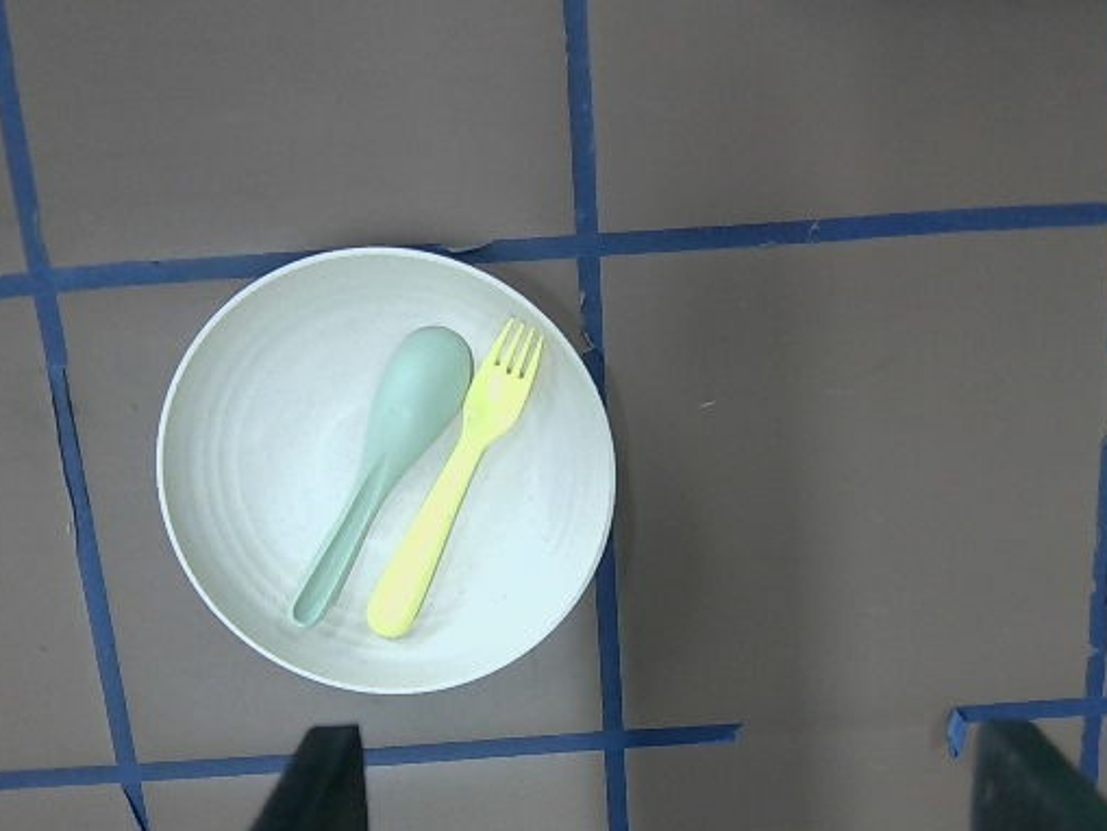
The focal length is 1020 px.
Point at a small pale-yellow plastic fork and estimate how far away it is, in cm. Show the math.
Pixel: (501, 386)
Opposite edges: (378, 633), (531, 328)
Size in the image = √((531 - 378)² + (633 - 328)²) = 341 px
Actual size ≈ 15.8 cm
Depth = focal length · actual size / size in the image = 1020 · 15.8 / 341 = 47.3 cm
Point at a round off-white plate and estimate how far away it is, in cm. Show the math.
Pixel: (259, 444)
Opposite edges: (157, 470), (614, 470)
Size in the image = 614 - 157 = 457 px
Actual size ≈ 19.8 cm
Depth = focal length · actual size / size in the image = 1020 · 19.8 / 457 = 44.2 cm
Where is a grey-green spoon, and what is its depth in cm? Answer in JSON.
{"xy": [418, 397], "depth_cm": 44.9}
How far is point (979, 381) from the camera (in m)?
0.466
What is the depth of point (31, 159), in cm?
43.3
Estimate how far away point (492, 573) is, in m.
0.482
